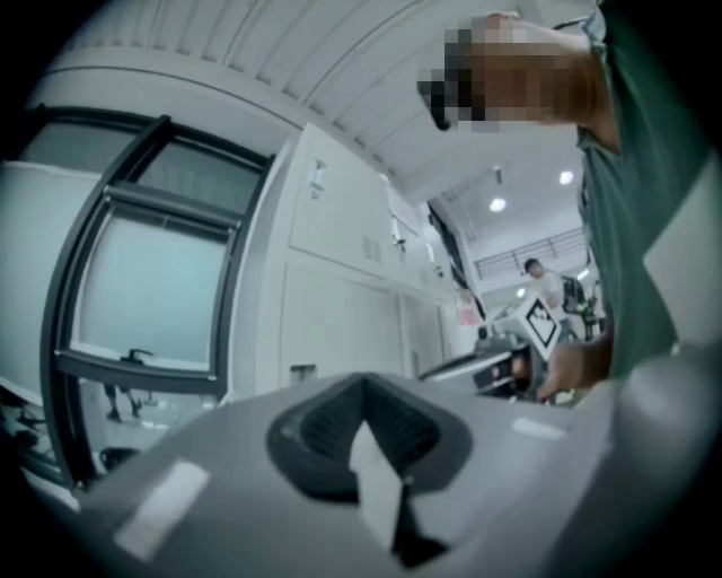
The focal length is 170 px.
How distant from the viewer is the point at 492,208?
15.694 feet

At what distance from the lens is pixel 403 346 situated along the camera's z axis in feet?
1.303

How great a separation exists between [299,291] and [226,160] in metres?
1.486

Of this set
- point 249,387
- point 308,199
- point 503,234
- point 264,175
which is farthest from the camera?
point 503,234

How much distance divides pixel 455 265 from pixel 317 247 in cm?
451.2

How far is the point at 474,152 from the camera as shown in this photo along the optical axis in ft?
3.564

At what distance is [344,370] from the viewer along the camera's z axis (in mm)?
263

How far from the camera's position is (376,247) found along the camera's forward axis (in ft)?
1.398

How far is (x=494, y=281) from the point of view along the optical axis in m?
5.250

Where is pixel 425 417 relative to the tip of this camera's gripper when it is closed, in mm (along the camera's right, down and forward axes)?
(17, -4, -56)

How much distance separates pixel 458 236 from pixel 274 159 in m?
6.112

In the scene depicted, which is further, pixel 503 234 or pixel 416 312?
pixel 503 234

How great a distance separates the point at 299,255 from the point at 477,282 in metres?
6.728

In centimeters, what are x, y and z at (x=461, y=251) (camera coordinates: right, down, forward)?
(347.6, -134.0, 534.1)

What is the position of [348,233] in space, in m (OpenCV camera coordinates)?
(-0.030, -0.125, 0.362)

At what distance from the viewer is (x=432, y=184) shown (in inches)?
55.68

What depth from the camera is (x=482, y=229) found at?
5743mm

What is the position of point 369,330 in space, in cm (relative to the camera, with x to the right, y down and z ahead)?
(1.5, 8.0, 33.0)

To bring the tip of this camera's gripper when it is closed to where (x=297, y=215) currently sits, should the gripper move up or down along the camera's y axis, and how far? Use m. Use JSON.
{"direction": "up", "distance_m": 0.186}

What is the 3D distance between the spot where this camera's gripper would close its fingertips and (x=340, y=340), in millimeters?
174

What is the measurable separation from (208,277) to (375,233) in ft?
2.821

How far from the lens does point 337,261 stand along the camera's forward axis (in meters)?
0.320

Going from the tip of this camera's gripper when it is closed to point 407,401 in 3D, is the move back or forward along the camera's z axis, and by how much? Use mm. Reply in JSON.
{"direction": "back", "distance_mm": 43}

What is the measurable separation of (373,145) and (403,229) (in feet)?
4.304

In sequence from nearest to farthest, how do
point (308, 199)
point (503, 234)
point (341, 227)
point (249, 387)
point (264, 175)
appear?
point (249, 387)
point (308, 199)
point (341, 227)
point (264, 175)
point (503, 234)

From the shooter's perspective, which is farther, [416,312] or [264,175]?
[264,175]

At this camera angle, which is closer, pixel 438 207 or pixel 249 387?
pixel 249 387
